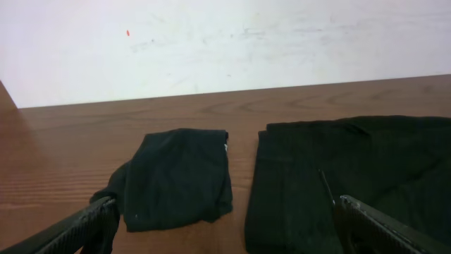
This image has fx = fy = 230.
<question>Check whether the width of the black cloth located at <170, 187> is under 30cm.
A) Yes B) No</question>
<answer>A</answer>
